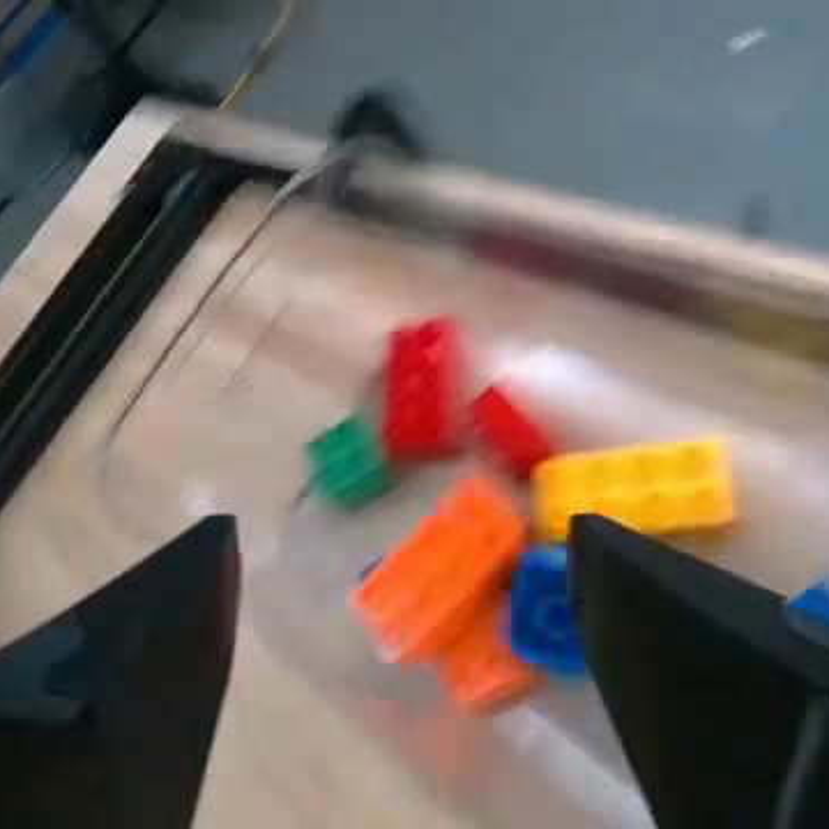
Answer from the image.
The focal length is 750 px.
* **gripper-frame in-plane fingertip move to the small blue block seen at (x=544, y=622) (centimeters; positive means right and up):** [5.9, -10.1]
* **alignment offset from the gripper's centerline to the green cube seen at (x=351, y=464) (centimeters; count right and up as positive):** [-0.6, -8.3]
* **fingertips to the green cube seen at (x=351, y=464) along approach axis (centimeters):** 21.3
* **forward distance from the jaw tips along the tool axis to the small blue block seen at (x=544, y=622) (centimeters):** 12.0
